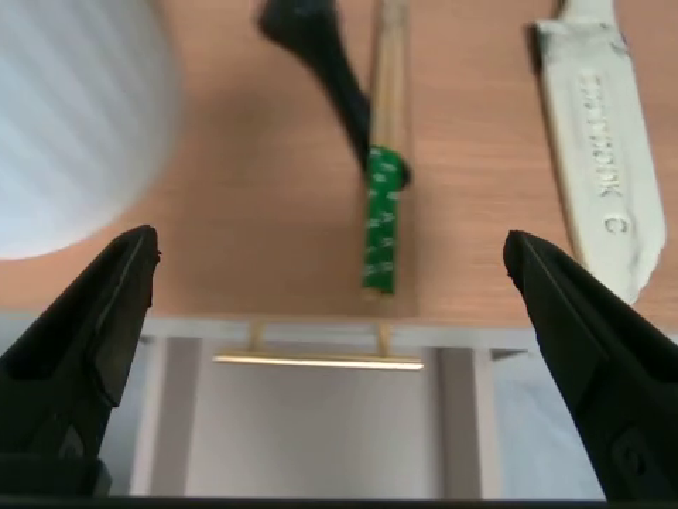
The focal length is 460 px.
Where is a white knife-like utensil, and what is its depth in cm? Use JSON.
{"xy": [598, 142], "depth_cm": 21.0}
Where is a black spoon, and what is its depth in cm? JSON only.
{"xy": [324, 71], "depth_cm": 23.5}
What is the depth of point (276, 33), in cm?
24.7
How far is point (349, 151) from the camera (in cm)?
22.6
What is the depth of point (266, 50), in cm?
24.9
